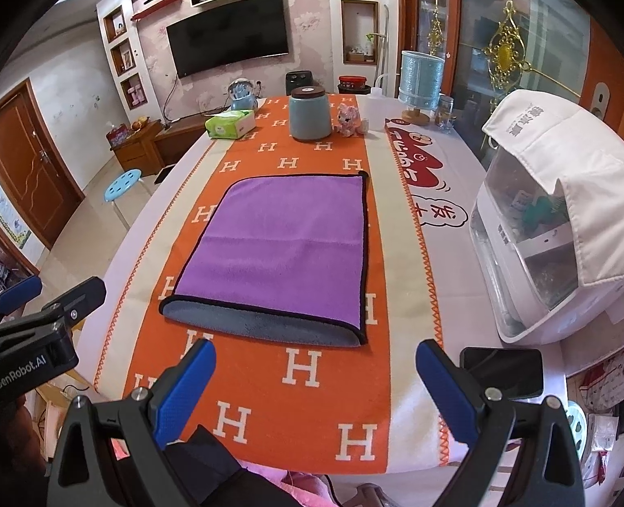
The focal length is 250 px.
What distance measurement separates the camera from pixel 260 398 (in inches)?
10.12

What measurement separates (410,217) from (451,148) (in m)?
0.38

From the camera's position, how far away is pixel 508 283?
0.24 metres

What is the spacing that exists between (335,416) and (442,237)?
332 mm

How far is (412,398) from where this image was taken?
0.24 meters

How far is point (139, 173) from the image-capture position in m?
1.26

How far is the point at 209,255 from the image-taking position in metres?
0.40

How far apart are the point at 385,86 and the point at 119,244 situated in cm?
249.1

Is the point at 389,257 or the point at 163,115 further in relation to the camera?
the point at 163,115

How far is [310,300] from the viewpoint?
331 millimetres

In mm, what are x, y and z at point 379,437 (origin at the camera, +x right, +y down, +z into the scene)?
(76, 206, 217)

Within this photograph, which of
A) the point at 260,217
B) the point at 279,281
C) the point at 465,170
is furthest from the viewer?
the point at 465,170

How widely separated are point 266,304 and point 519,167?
0.41 meters

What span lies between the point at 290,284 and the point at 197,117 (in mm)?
2493

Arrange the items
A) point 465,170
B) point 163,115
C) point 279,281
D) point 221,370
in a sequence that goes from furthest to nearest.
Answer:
point 163,115 → point 465,170 → point 279,281 → point 221,370

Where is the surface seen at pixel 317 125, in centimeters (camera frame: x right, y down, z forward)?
(1.2, -33.2, 58.8)

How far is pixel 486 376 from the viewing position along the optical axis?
236 mm

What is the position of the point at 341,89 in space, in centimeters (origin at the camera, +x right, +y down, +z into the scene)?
(21.8, -127.1, 162.5)

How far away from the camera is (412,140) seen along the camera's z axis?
622mm

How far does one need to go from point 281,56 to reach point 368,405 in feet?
7.98

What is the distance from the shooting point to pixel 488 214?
29.2 centimetres

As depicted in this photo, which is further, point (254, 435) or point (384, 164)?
point (384, 164)
